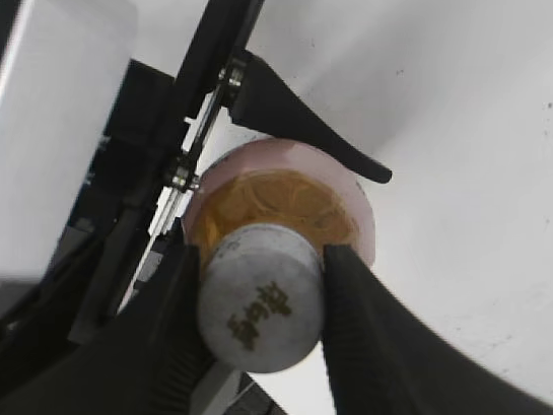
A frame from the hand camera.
How far back from the lens is the small grey cap seen at x=260, y=296?
[A] 52 millimeters
[B] 215 millimeters
[C] 106 millimeters
=> [C] 106 millimeters
From this vantage point, how far off is the spot at x=238, y=352?
[A] 56 millimeters
[B] 108 millimeters
=> [B] 108 millimeters
Can you tell how far the spot at x=166, y=168 is from the camera?
[A] 101 millimeters
[B] 253 millimeters
[C] 160 millimeters
=> [C] 160 millimeters
How far back from the lens is the spot at x=549, y=292?
[A] 2891 millimeters
[B] 677 millimeters
[C] 328 millimeters
[D] 1399 millimeters
=> [C] 328 millimeters
Please report the distance between the lens and the spot at x=519, y=83.
[A] 43 millimeters
[B] 158 millimeters
[C] 82 millimeters
[D] 305 millimeters
=> [D] 305 millimeters
Given the spot at x=160, y=218 and the spot at x=315, y=391, return the one closer to the camera.
[A] the spot at x=160, y=218
[B] the spot at x=315, y=391
=> [A] the spot at x=160, y=218
Distance of the spot at x=356, y=144 from the lens?
[A] 319 millimeters
[B] 541 millimeters
=> [A] 319 millimeters
